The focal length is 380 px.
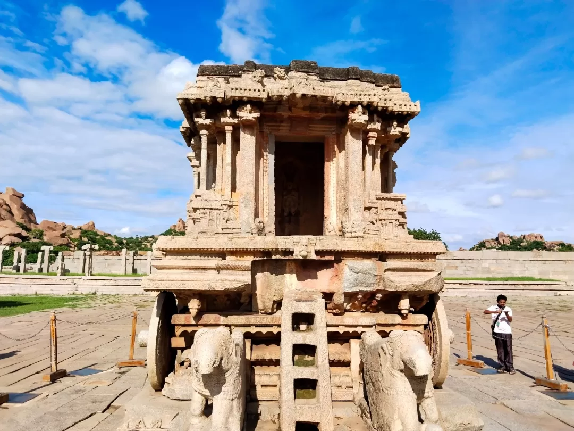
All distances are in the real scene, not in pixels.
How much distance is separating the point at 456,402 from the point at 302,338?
194 cm

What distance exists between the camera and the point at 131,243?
165 feet

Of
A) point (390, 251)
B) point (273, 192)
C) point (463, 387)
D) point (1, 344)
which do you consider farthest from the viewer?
point (1, 344)

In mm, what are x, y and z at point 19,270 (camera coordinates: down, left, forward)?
(4425, 21485, 30203)

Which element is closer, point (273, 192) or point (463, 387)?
point (463, 387)

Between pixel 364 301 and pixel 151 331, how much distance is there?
9.08 ft

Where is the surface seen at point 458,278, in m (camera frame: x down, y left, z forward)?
(4.15, -11.38, 24.92)

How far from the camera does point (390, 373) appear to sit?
363 centimetres

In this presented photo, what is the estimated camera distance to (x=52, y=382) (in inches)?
245

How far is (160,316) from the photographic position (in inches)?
191

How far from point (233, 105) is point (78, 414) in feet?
17.9

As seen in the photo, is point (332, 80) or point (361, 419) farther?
point (332, 80)

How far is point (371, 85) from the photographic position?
7.80m

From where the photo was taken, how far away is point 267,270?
192 inches

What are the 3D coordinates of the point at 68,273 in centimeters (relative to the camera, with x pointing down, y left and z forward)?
(451, 1692, 2912)

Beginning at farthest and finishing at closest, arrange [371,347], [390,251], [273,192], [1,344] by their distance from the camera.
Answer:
[1,344] > [273,192] > [390,251] > [371,347]

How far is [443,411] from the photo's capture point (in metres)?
4.07

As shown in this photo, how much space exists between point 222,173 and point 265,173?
0.93 m

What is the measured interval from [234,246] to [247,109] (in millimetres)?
3073

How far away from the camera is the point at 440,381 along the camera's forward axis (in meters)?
4.95

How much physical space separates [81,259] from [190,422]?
1153 inches

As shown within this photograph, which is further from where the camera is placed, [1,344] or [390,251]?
[1,344]

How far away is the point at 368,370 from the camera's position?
13.6 ft
